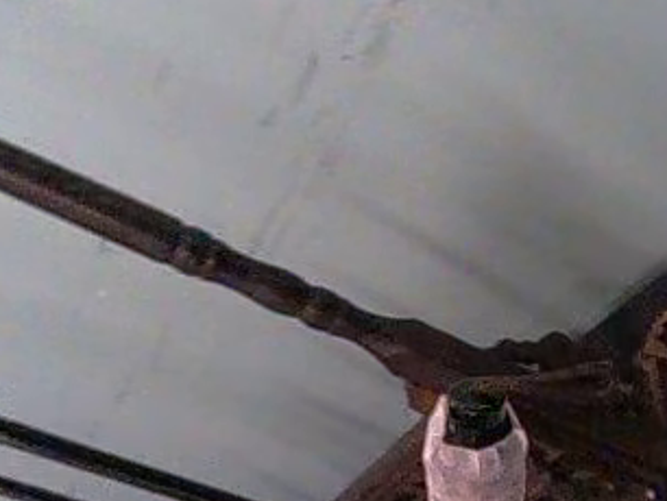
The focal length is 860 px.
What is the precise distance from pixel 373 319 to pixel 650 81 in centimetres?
14.9

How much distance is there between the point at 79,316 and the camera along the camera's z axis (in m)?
0.457

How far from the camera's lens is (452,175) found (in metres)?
0.362

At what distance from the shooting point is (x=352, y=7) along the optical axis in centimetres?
31.3

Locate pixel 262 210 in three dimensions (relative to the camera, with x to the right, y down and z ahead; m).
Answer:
(-0.030, -0.017, 0.389)

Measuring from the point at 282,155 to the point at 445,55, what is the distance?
0.271 ft

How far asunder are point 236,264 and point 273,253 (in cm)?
16.3

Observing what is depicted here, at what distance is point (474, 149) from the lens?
13.82 inches

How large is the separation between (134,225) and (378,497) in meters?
0.146

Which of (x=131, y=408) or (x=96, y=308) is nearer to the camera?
(x=96, y=308)

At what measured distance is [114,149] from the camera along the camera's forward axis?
373 mm

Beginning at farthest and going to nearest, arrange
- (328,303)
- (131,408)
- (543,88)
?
(131,408)
(543,88)
(328,303)

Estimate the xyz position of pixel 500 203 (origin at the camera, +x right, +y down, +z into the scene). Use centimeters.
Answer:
(7.2, -2.0, 37.1)

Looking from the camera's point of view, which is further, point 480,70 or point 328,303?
point 480,70

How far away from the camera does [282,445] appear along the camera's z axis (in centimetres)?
53.3

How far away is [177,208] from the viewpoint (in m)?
0.393

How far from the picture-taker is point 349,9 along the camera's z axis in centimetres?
31.3

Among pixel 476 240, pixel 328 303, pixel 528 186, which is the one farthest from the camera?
pixel 476 240

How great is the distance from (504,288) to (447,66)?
0.416 ft

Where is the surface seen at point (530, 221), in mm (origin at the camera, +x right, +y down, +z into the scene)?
(87, -13, 376)

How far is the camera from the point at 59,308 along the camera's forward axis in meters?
0.455

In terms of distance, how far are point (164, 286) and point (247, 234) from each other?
60mm

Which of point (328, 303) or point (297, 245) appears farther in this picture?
point (297, 245)
